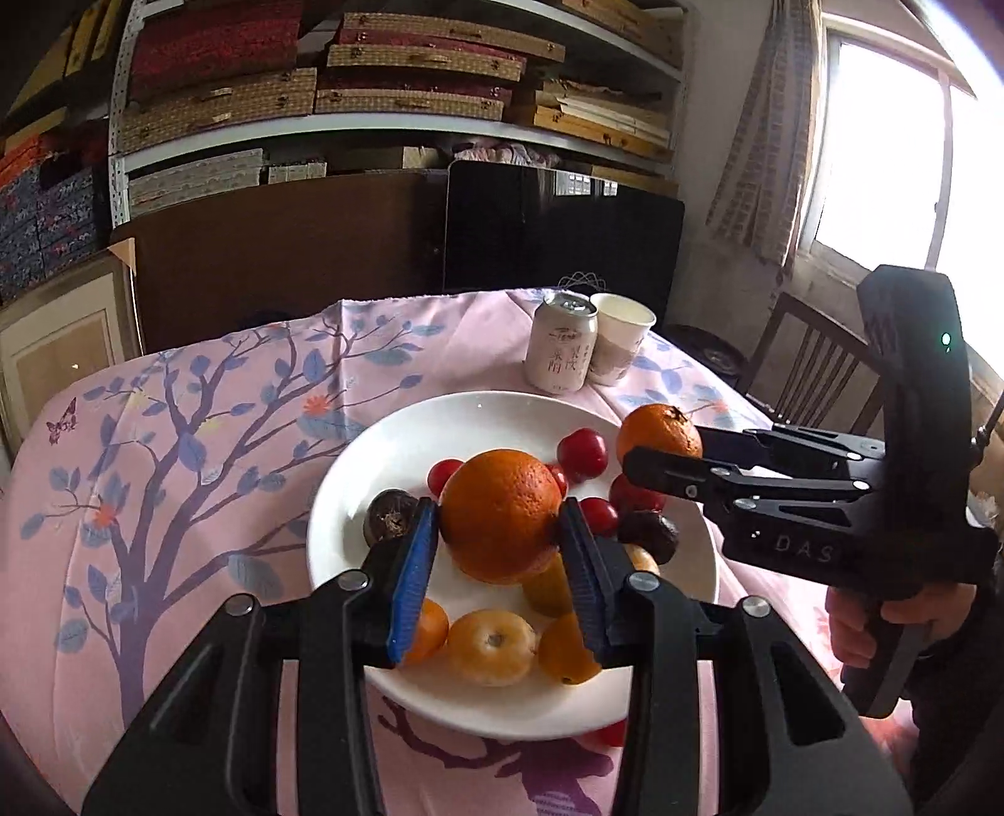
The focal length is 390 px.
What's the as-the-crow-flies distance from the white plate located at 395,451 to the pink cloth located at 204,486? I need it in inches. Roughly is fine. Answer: 6 in.
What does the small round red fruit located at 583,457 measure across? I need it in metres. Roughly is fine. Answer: 0.04 m.
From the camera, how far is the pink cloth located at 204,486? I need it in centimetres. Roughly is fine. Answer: 23 cm.
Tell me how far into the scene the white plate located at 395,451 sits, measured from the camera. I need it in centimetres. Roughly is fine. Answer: 27 cm.
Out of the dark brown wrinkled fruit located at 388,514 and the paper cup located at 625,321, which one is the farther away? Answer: The paper cup.
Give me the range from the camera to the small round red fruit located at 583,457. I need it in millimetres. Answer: 273 mm.
